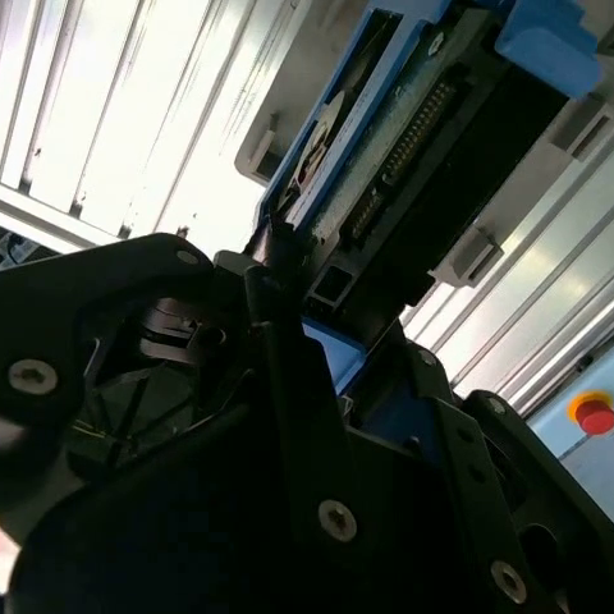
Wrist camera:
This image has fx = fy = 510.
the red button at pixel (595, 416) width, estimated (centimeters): 3
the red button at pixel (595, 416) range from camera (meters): 0.42
